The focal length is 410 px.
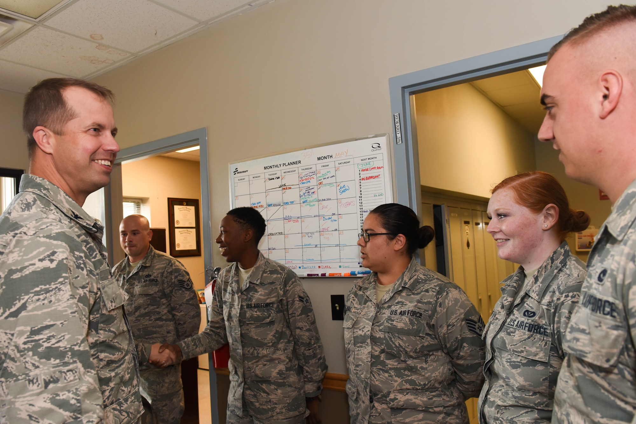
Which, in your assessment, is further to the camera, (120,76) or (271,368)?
(120,76)

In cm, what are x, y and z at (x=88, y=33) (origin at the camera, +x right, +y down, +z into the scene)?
(-162, -126, 288)

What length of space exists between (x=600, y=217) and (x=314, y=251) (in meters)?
5.28

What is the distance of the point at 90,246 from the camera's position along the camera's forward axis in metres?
1.22

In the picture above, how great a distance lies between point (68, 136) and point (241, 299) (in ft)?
4.65

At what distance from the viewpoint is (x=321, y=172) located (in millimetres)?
2430

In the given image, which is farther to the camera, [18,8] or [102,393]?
[18,8]

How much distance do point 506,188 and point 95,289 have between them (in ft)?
4.64

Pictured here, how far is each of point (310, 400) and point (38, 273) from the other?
1.79m

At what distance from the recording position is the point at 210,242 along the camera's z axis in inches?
117

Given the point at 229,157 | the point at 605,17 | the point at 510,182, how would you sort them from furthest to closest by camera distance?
the point at 229,157
the point at 510,182
the point at 605,17

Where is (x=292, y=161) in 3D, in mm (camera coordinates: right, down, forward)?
(-162, -316, 2557)

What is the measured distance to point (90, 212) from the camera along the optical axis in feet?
12.8

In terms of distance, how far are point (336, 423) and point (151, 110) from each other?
2.71 m

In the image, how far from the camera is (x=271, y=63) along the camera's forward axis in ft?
8.76

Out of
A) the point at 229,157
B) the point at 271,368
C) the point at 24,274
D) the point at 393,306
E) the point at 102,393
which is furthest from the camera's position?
the point at 229,157

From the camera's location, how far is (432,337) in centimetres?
182

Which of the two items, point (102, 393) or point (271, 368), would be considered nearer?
point (102, 393)

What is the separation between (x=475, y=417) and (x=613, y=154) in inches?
140

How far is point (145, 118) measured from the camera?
11.1 feet

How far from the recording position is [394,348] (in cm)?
182

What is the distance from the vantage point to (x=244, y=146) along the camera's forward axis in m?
2.79

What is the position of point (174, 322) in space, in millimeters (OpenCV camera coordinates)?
(-1085, 838, 3094)
